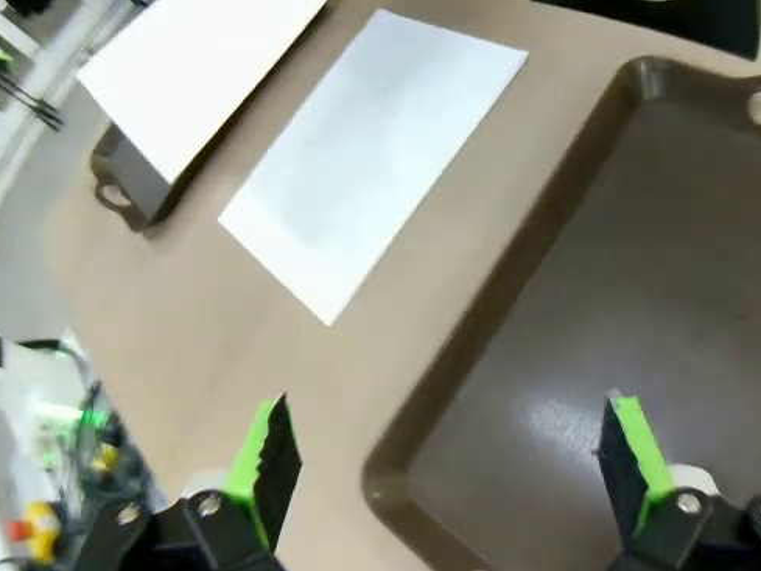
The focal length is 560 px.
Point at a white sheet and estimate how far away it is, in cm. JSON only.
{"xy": [333, 192], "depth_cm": 51.8}
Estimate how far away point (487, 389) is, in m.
0.374
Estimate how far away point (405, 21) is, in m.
0.582
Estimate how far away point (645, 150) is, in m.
0.398
